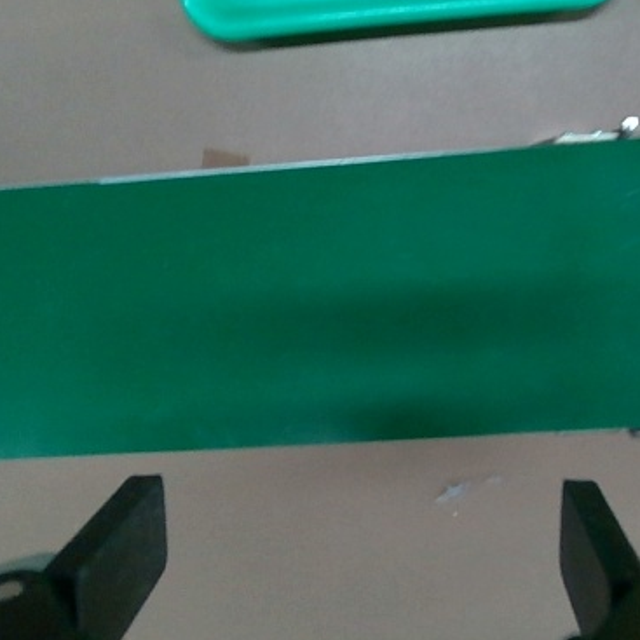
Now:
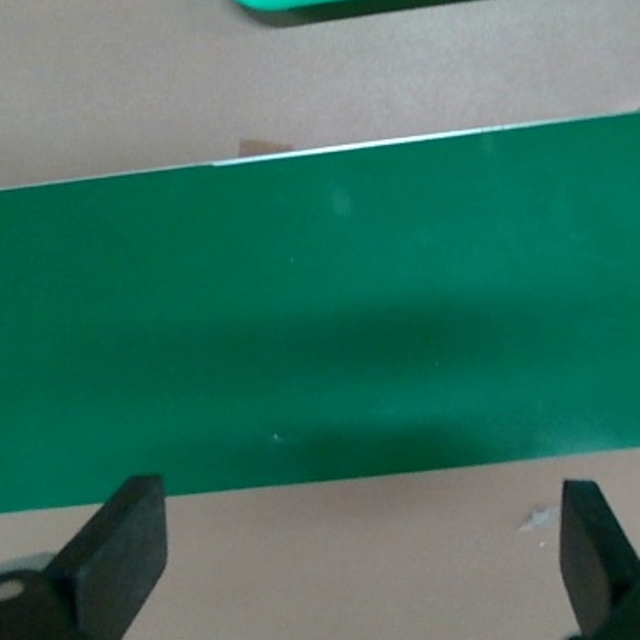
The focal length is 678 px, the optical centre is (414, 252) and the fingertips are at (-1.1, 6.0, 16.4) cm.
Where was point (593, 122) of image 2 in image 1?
[494, 155]
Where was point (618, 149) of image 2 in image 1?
[514, 178]
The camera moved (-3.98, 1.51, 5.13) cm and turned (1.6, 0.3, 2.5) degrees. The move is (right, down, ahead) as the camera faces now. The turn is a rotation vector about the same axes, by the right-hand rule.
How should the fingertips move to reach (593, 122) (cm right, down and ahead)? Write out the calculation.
Same point in image 1: (494, 155)
Lens distortion: small
With the camera's turn undone = (494, 155) rotated by (-1.6, -0.3, -2.5) degrees = (486, 171)
Shift in x = 486 - 593 = -107 px
Pixels from centre = 486 - 414 = 72 px
Depth = (focal length × move right - pixels from centre × move ahead) / shift = (678 × (-3.98) - 72 × 5.13) / (-107) = (-2698.44 - 369.36) / (-107) = -3067.8 / (-107) = 28.7 cm
Right of the camera = (x - centre x) × depth / focal length = (593 - 414) × 28.7 / 678 = 7.6 cm
Down from the camera = (y - centre y) × depth / focal length = (122 - 252) × 28.7 / 678 = -5.5 cm
From the fingertips = (right, down, depth) - fingertips = (7.6, -5.5, 28.7) - (-1.1, 6.0, 16.4) = (8.7, -11.5, 12.3) cm
Between the fingers? no
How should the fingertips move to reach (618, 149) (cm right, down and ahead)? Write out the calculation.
Same point in image 1: (514, 178)
Lens distortion: small
With the camera's turn undone = (514, 178) rotated by (-1.6, -0.3, -2.5) degrees = (507, 193)
Shift in x = 507 - 618 = -111 px
Pixels from centre = 507 - 414 = 93 px
Depth = (focal length × move right - pixels from centre × move ahead) / shift = (678 × (-3.98) - 93 × 5.13) / (-111) = (-2698.44 - 477.09) / (-111) = -3175.53 / (-111) = 28.6 cm
Right of the camera = (x - centre x) × depth / focal length = (618 - 414) × 28.6 / 678 = 8.6 cm
Down from the camera = (y - centre y) × depth / focal length = (149 - 252) × 28.6 / 678 = -4.3 cm
From the fingertips = (right, down, depth) - fingertips = (8.6, -4.3, 28.6) - (-1.1, 6.0, 16.4) = (9.7, -10.3, 12.2) cm
Between the fingers? no
